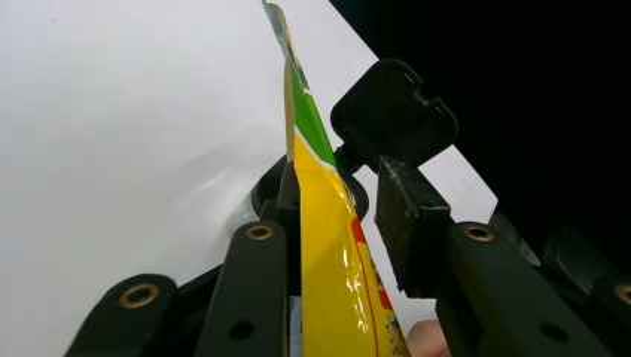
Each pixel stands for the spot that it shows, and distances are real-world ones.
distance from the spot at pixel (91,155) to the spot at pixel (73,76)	72 mm
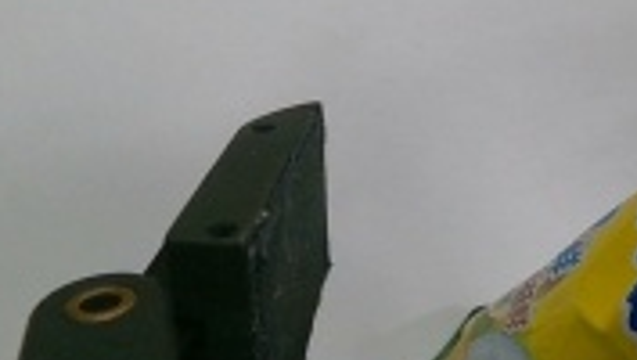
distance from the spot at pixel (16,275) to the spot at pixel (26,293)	6 mm
